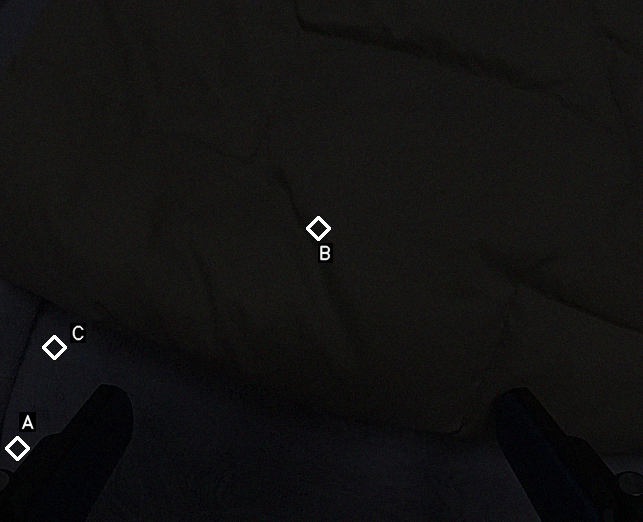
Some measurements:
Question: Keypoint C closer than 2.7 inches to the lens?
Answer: No.

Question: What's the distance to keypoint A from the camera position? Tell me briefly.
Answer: About 4.9 inches.

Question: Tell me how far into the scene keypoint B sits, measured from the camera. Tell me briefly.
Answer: Looks like 4.5 inches.

